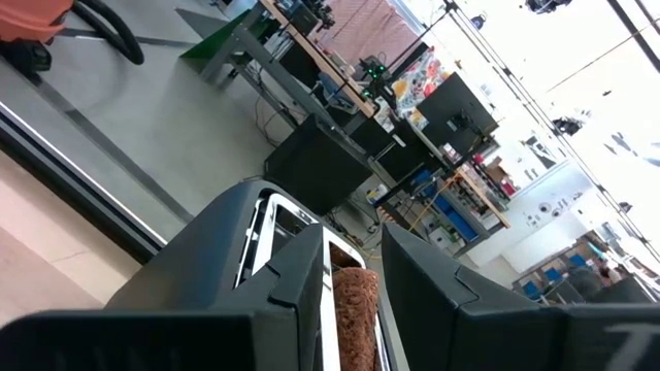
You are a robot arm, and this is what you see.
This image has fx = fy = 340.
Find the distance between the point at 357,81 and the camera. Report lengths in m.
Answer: Roughly 2.46 meters.
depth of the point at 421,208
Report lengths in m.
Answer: Roughly 3.48 meters.
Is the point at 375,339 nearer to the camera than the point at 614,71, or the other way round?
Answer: The point at 375,339.
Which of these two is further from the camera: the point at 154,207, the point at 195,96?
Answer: The point at 195,96.
